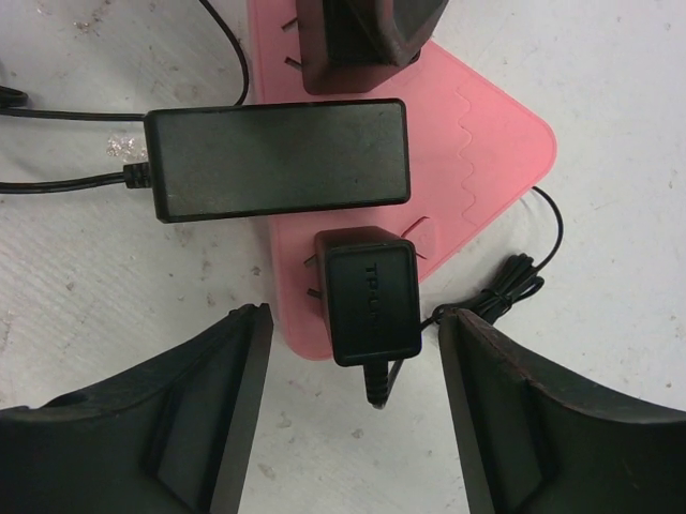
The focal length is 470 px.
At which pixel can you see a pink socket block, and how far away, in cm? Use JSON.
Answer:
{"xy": [471, 140], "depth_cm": 17.7}

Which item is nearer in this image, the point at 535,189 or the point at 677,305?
the point at 535,189

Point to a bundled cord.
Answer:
(512,283)

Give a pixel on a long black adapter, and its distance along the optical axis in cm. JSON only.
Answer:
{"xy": [278, 160], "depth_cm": 12.6}

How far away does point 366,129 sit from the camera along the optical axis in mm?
128

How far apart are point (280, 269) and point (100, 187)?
0.246 feet

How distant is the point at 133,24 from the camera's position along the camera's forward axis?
17.5 cm

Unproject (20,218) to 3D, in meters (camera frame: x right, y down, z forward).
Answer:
(-0.116, -0.014, 0.171)

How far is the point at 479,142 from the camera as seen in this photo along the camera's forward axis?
0.177 m

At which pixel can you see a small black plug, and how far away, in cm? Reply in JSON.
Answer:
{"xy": [373, 295], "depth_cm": 13.0}

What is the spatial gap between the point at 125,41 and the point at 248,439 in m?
0.149

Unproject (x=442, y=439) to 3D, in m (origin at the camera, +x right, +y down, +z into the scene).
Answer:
(0.052, 0.096, 0.242)

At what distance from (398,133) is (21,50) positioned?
137 millimetres

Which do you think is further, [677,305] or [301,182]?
[677,305]

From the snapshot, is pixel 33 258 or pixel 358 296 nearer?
pixel 358 296

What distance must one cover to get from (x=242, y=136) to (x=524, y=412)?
9.4 centimetres

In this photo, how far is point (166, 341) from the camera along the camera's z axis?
192mm

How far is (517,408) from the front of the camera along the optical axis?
0.075 m

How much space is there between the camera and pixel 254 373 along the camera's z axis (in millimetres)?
131

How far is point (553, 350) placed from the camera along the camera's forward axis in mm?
260

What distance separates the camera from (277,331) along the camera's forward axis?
0.674ft
